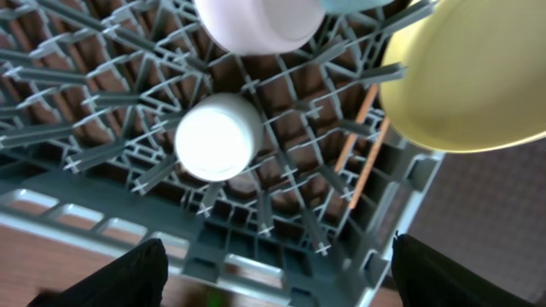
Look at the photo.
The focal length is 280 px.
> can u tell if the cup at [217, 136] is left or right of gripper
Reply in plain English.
In this image, the cup at [217, 136] sits on the gripper's left.
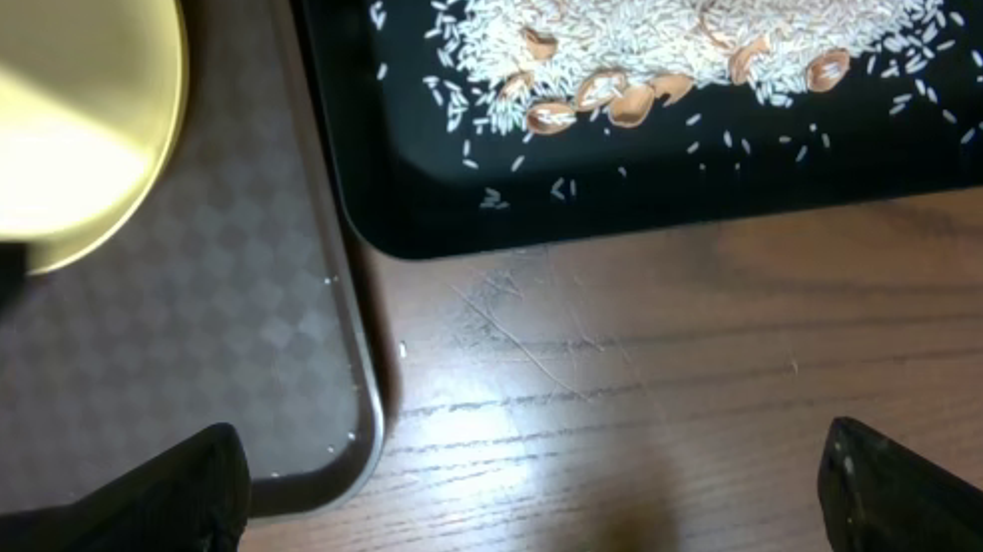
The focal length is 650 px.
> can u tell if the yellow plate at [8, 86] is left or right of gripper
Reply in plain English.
In this image, the yellow plate at [8, 86] sits on the gripper's left.
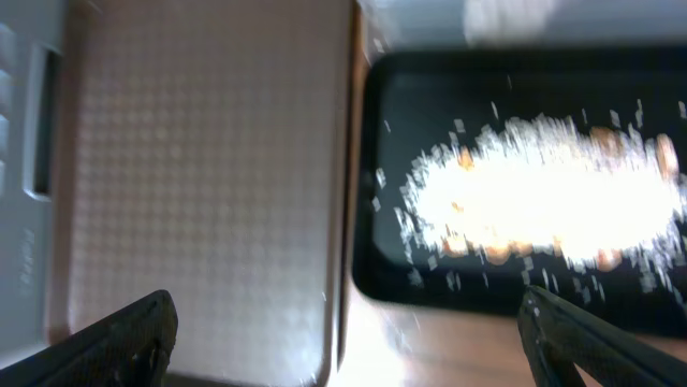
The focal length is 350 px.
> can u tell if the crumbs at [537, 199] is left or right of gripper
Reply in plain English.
In this image, the crumbs at [537, 199] sits on the gripper's right.
